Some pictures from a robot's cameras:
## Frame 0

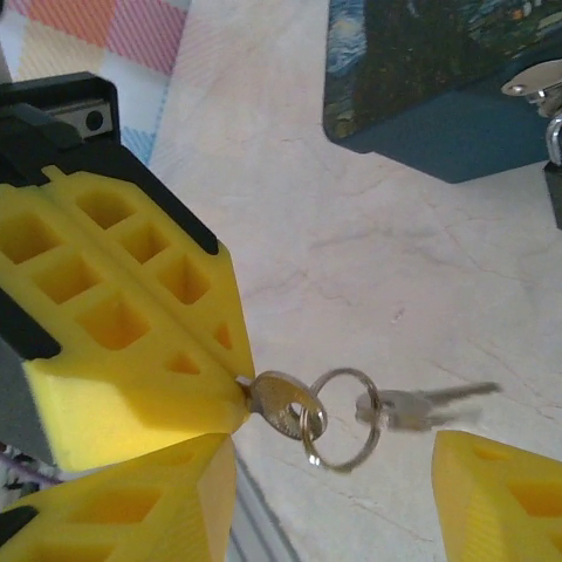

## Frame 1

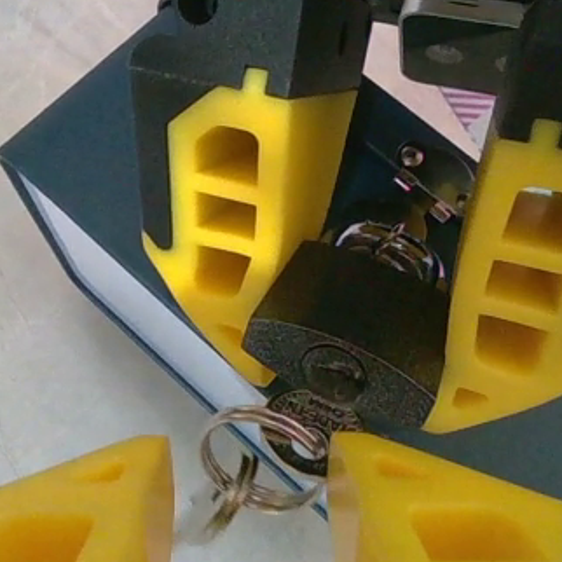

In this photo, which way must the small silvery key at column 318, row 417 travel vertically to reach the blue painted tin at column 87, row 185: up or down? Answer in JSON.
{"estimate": "up"}
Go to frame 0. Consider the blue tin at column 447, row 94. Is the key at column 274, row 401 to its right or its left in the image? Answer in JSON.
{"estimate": "left"}
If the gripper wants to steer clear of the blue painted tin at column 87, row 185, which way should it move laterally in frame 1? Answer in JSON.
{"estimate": "right"}
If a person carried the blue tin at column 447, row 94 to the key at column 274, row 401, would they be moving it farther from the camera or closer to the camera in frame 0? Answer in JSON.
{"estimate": "closer"}
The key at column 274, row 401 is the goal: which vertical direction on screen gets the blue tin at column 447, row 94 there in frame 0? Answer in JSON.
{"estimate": "down"}
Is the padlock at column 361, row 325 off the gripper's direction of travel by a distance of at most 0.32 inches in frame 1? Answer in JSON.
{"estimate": false}
